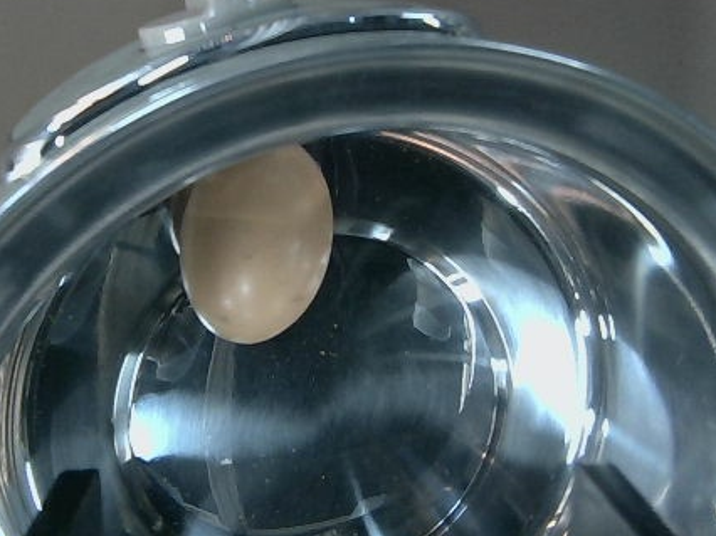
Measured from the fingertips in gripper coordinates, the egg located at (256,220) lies 16 mm to the left, 47 mm up and 62 mm forward.
